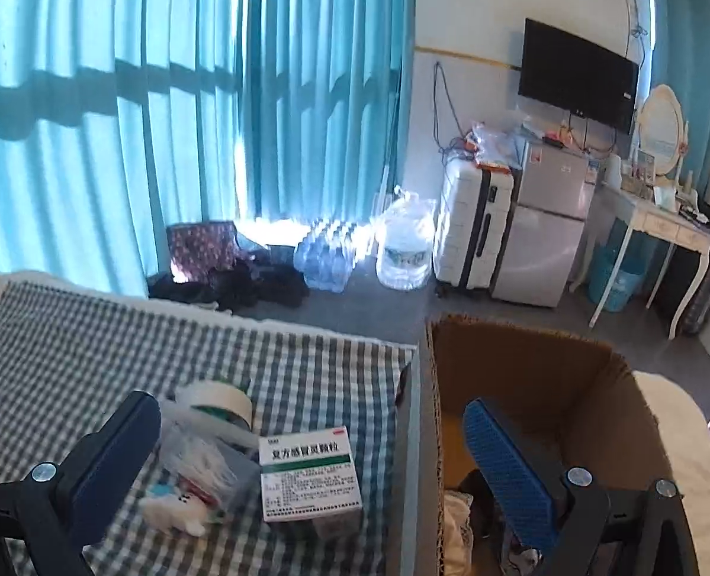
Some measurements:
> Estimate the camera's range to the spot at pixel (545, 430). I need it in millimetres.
394 millimetres
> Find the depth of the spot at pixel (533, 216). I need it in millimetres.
1518 millimetres
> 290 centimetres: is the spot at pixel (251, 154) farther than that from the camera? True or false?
false
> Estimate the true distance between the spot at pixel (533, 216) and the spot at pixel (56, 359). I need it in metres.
1.741 metres
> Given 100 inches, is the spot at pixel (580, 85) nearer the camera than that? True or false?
true
